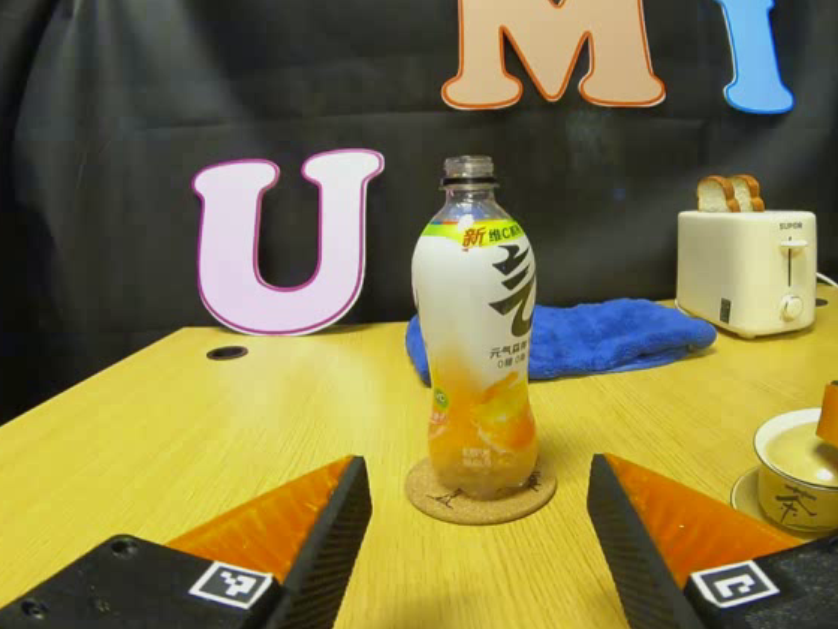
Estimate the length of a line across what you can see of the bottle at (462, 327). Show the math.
Physical size ≈ 5.1 cm
Edge pixels: (421, 328), (530, 327)
Size in pixels = sqrt((530 - 421)^2 + (328 - 327)^2) = 109 px
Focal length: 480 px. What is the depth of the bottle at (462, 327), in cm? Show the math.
Distance from the camera = focal length * physical size / size in pixels = 480 * 5.1 / 109 = 22.5 cm
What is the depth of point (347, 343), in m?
0.59
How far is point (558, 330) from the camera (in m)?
0.49
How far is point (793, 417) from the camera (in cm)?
19.0
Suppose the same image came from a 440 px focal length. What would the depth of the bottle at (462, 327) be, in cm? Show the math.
Distance from the camera = focal length * physical size / size in pixels = 440 * 5.1 / 109 = 20.6 cm
